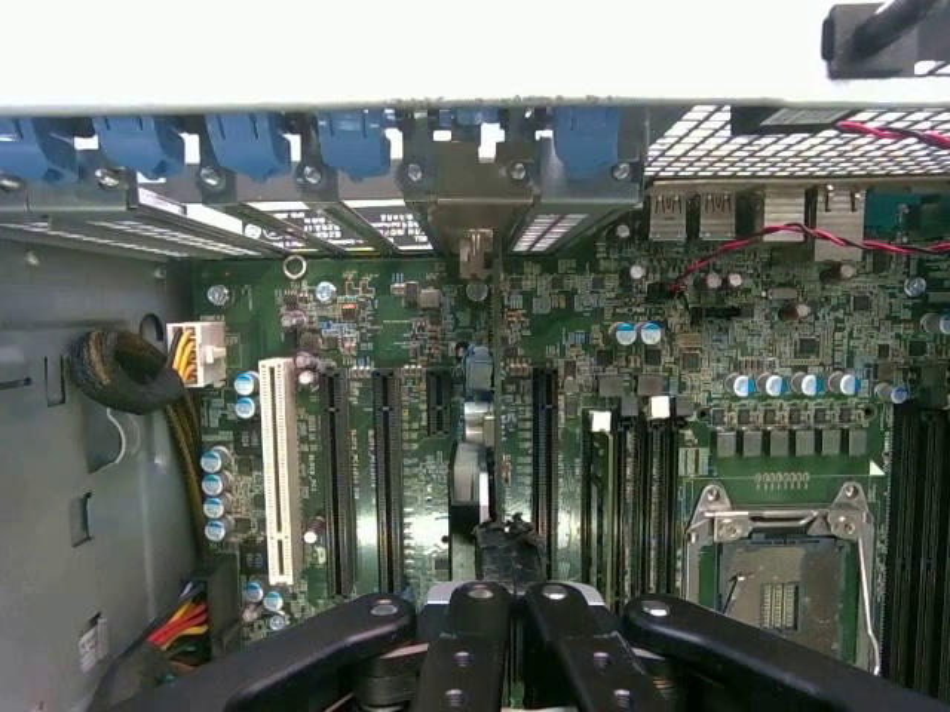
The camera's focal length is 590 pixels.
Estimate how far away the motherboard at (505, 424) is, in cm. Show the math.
True size ≈ 27.5 cm
Edges: (200, 410), (893, 442)
Size in pixels = √((893 - 200)² + (442 - 410)²) = 694 px
Depth = focal length × true size / size in pixels = 590 × 27.5 / 694 = 23.4 cm
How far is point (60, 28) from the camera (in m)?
0.073
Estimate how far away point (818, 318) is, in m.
0.227
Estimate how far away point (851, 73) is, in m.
0.075
